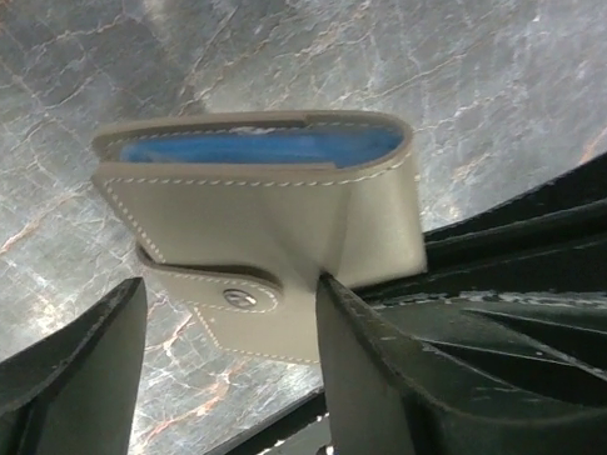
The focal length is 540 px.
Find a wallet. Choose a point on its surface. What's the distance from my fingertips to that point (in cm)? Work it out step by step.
Where the fingertips would meet: at (230, 289), depth ≈ 14.9 cm
Wallet: at (263, 200), depth ≈ 12.2 cm
Forward = object depth - fingertip depth = 12.2 - 14.9 = -2.7 cm
Right of the fingertips ≈ 0.8 cm
Down from the fingertips ≈ -2.3 cm
Total distance = sqrt(forward^2 + right^2 + down^2) = sqrt((-2.7)^2 + 0.8^2 + (-2.3)^2) = 3.6 cm
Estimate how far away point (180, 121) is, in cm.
13.2
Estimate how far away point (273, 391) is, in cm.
33.4
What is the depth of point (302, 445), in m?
0.386
